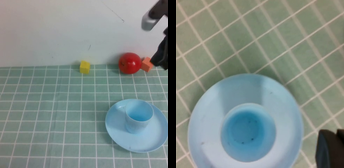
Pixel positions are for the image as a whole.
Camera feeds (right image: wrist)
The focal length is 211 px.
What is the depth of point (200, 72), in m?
0.38
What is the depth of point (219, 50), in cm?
39.2
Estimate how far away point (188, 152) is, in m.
0.36
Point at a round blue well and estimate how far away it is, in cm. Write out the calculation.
Position in the image: (247, 132)
Edge pixels: (229, 111), (265, 154)
Span in the image = sqrt((265 - 229)**2 + (154 - 111)**2) = 56 px
Real span ~ 9.8 cm
Depth = focal length * real span / span in the image = 211 * 9.8 / 56 = 36.9 cm
